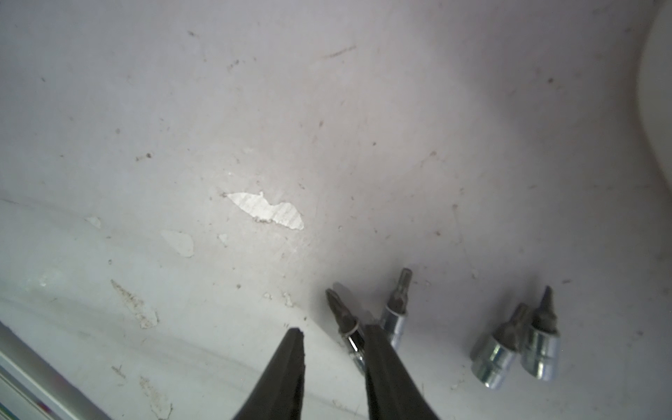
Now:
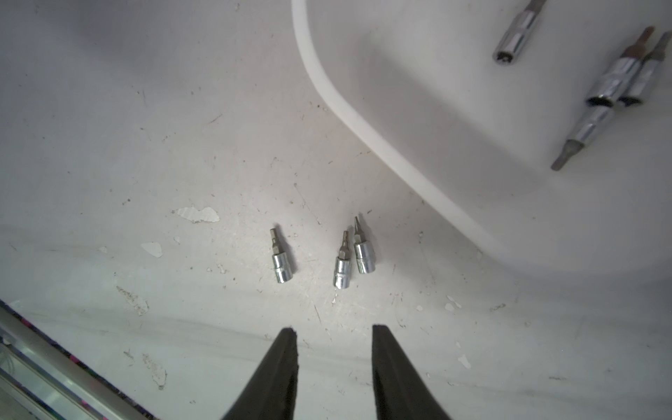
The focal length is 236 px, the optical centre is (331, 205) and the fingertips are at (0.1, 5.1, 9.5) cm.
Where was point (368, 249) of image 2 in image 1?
[554, 346]
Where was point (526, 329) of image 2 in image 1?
out of view
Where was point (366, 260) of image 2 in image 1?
[548, 362]
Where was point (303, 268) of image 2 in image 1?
[422, 332]
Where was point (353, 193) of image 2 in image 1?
[552, 246]
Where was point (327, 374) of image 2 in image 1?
out of view
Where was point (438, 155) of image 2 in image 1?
out of view
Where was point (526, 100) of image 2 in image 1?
out of view
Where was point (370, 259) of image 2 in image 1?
[554, 363]
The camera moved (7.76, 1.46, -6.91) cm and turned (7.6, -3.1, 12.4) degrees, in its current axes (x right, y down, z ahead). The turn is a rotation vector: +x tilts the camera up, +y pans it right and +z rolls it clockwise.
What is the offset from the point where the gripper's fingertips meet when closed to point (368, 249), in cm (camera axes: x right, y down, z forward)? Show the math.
Same point in image 1: (554, 346)
Lens distortion: small
Without the rotation = (554, 346) rotated by (-7.6, 3.1, -12.4) degrees = (633, 340)
Shift in x = 633 - 368 = 265 px
Pixels from centre = 633 - 331 = 302 px
Depth = (focal length * move right - pixels from centre * move ahead) / shift = (236 * 7.76 - 302 * (-6.91)) / 265 = (1831.36 - (-2086.82)) / 265 = 3918.18 / 265 = 14.8 cm
Right of the camera: about 2.3 cm
Down from the camera: about 2.6 cm
Offset = (right, down, depth) - fingertips = (2.3, 2.6, 14.8) - (0.1, 5.1, 9.5) = (2.2, -2.5, 5.3) cm
Between the fingers? no
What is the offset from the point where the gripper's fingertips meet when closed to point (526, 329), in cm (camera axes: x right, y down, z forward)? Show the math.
Same point in image 1: out of view, so can't triangulate
Estimated depth: about 14.7 cm
Right of the camera: about 12.2 cm
Down from the camera: about 7.3 cm
Offset = (right, down, depth) - fingertips = (12.2, 7.3, 14.7) - (0.1, 5.1, 9.5) = (12.1, 2.2, 5.2) cm
Between the fingers? no
